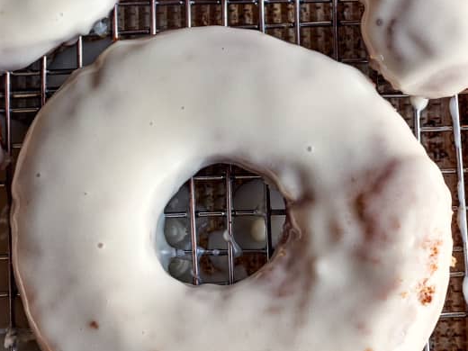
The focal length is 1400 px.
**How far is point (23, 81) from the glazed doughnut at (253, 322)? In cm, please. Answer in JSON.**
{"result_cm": 8.0}

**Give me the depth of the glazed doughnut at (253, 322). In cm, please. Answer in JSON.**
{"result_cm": 29.7}

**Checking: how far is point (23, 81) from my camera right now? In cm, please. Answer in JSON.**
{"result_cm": 32.5}

